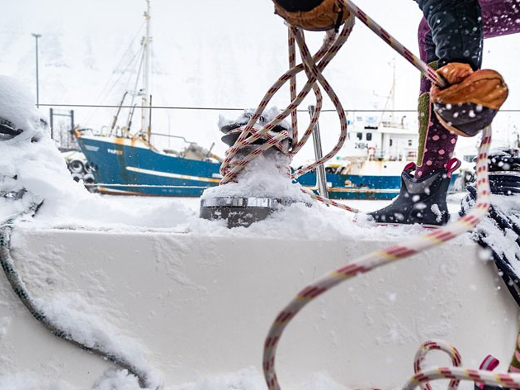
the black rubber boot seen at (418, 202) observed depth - 117.5 cm
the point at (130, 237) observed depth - 103.2 cm
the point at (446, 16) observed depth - 96.0 cm
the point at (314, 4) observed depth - 81.7 cm
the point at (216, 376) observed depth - 103.0 cm
